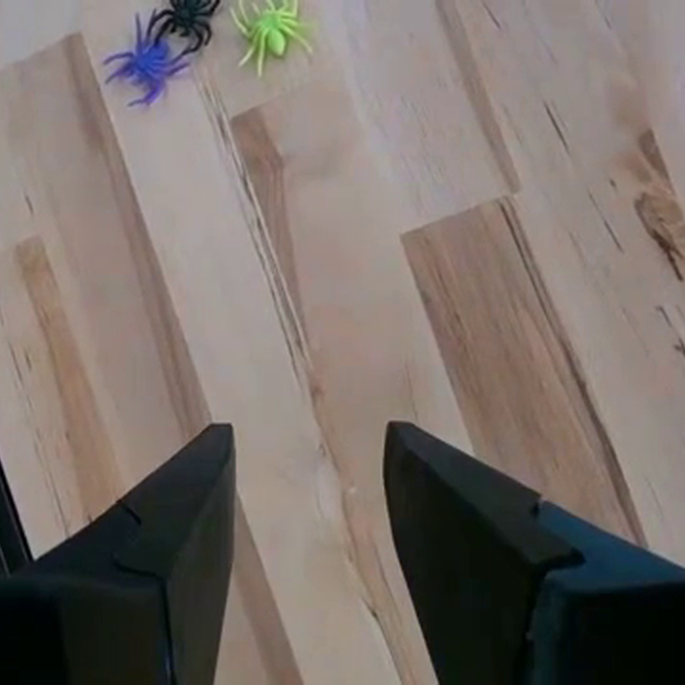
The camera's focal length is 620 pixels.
> Would it be a mistake to describe the green spider at (271, 29) as being to the right of the small purple spider at (147, 67) in this photo?
[a] yes
[b] no
[b]
> Which way does the green spider at (271, 29) slide in the picture if it's pulled away from the small purple spider at (147, 67), left or right?
[a] left
[b] right
[b]
> Pulling the black spider at (195, 31) to centre it in the picture: is the trailing edge its left or right side?
[a] left
[b] right
[a]
> If you ran np.fliplr on the photo, which side would the black spider at (195, 31) appear on, right or left?
[a] right
[b] left
[a]
